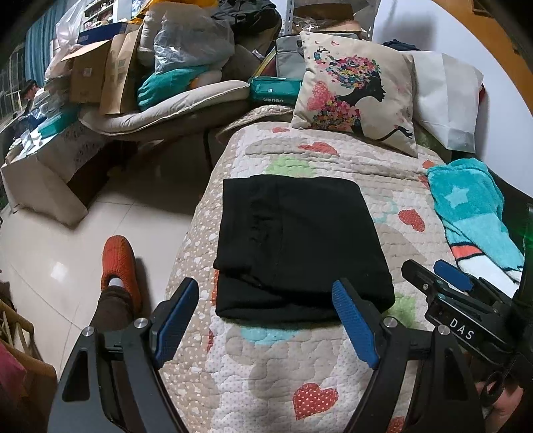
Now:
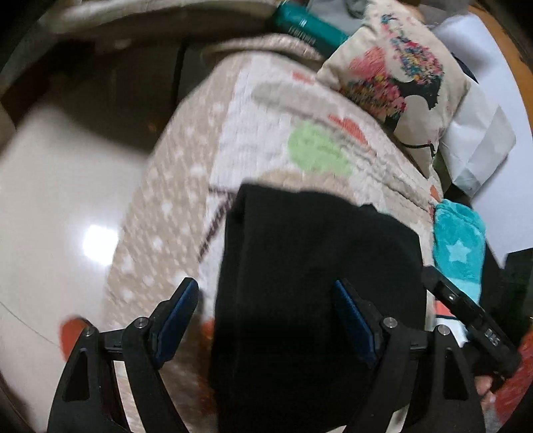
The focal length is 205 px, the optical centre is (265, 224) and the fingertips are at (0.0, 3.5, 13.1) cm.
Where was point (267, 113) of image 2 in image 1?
[254, 159]
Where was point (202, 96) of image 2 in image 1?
[220, 162]
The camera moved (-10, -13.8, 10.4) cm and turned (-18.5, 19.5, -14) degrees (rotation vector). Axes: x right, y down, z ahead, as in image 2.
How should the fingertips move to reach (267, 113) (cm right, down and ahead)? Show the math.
Same point in image 1: (254, 159)
Lens distortion: large, but it has little effect on this depth
With the camera's turn undone = (254, 159) rotated by (18.5, -19.5, 14) degrees = (201, 55)
Parallax in x = 201 - 267 = -66 px
Pixels from centre = 201 - 265 = -64 px
Depth = (focal length * move right - pixels from centre * move ahead) / parallax = (205 * (-10) - (-64) * 10.4) / (-66) = (-2050 - (-665.6)) / (-66) = -1384.4 / (-66) = 21.0 cm
Right of the camera ~ 0.2 cm
Down from the camera ~ -12.8 cm
Offset = (right, down, depth) - fingertips = (0.2, -12.8, 21.0) - (0.0, 3.5, 13.1) = (0.2, -16.3, 7.9) cm
Between the fingers? no
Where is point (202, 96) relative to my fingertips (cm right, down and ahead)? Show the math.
Same point in image 1: (220, 162)
Lens distortion: too large to triangulate
Depth ~ 22.0 cm
Right of the camera ~ -8.3 cm
Down from the camera ~ -16.6 cm
Offset = (right, down, depth) - fingertips = (-8.3, -16.6, 22.0) - (0.0, 3.5, 13.1) = (-8.3, -20.1, 8.9) cm
Between the fingers? no
